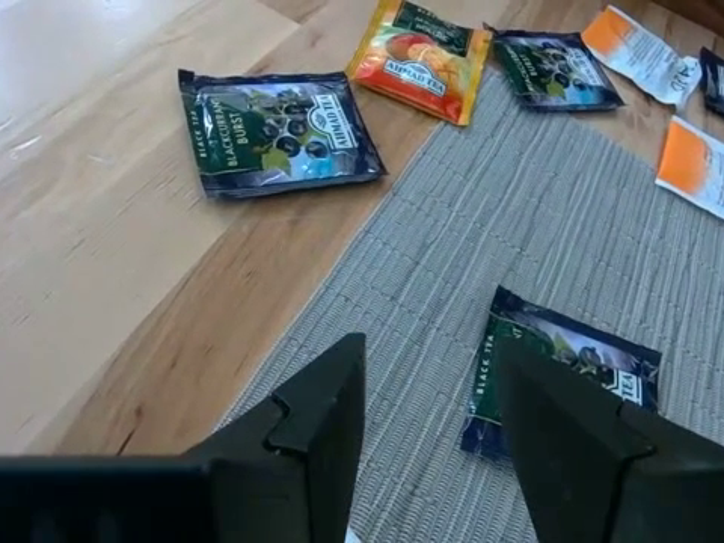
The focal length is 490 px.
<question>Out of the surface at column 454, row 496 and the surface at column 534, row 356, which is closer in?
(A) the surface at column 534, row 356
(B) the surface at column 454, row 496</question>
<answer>(A) the surface at column 534, row 356</answer>
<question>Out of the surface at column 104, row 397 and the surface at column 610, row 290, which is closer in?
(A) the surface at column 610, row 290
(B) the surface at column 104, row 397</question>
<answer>(B) the surface at column 104, row 397</answer>
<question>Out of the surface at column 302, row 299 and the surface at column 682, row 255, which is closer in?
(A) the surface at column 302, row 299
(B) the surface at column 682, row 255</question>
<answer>(A) the surface at column 302, row 299</answer>
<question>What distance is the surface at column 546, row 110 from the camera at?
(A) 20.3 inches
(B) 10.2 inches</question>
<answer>(B) 10.2 inches</answer>
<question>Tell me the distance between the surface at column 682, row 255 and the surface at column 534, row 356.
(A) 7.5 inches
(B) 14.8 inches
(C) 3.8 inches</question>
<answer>(A) 7.5 inches</answer>
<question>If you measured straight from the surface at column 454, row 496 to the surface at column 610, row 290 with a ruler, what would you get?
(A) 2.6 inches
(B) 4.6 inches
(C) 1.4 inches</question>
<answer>(B) 4.6 inches</answer>
